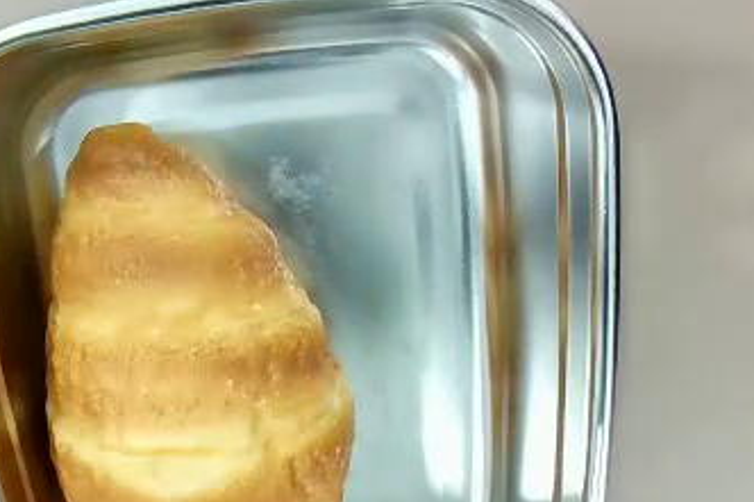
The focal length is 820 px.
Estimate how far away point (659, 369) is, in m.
0.212
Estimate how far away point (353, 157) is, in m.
0.189
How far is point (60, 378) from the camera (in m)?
0.169
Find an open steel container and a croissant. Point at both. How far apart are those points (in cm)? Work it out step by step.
Open steel container: pixel (534, 350), depth: about 18.1 cm
Croissant: pixel (196, 428), depth: about 16.1 cm
Difference in the image plane: about 7.7 cm
Depth difference = 18.1 - 16.1 = 2.0 cm
Straight-line distance = sqrt(difference in the image plane^2 + depth difference^2) = sqrt(7.7^2 + 2.0^2) = 8.0 cm
